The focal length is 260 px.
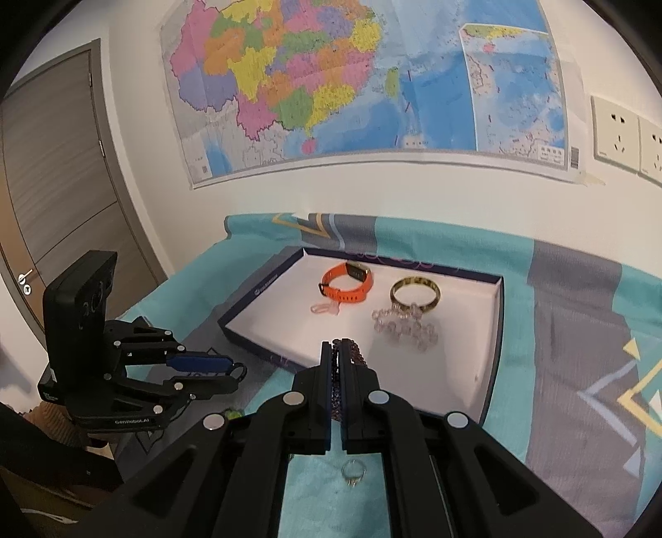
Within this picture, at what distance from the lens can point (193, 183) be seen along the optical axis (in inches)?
26.43

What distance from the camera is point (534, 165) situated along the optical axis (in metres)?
0.222

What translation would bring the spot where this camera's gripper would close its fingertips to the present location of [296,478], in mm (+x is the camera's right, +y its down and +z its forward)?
(-29, 116, 28)

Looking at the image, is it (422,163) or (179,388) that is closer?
(179,388)

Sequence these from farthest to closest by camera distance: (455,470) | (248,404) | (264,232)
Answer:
(264,232) → (248,404) → (455,470)

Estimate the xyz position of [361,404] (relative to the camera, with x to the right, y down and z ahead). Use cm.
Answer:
(1.0, 3.9, 7.7)

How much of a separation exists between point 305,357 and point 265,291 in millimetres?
127

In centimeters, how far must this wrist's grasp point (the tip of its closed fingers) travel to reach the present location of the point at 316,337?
15.2

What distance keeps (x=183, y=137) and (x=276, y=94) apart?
1.359ft

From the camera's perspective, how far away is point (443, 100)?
0.243 meters

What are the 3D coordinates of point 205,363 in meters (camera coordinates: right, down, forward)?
(-0.110, 0.067, 0.193)

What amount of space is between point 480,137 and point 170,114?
32.72 inches

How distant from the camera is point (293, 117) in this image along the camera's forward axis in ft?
1.229

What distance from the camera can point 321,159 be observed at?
0.403 m

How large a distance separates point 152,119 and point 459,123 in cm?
98.1

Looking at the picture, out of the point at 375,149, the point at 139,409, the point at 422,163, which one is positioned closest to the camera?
the point at 139,409

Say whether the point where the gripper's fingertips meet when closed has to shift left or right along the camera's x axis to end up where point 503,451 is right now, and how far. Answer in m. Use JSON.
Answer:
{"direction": "right", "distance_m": 0.046}

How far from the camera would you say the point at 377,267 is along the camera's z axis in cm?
34.1

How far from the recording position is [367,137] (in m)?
0.337

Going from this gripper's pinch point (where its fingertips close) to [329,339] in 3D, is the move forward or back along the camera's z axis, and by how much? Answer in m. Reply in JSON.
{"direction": "forward", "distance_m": 0.143}

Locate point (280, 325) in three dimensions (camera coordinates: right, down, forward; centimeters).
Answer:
(-6.3, 4.9, 30.6)

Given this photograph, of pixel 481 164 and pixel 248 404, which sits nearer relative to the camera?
pixel 248 404

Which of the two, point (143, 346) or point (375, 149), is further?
point (375, 149)

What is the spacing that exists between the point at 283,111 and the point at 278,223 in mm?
237

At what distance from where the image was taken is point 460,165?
0.287m

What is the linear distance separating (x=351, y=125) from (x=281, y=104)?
14.9 cm

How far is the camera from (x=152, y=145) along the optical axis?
696 millimetres
